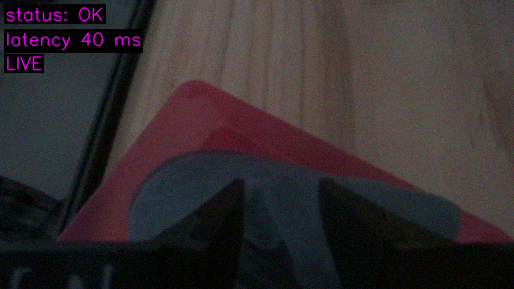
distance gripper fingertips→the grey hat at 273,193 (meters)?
Around 0.03 m

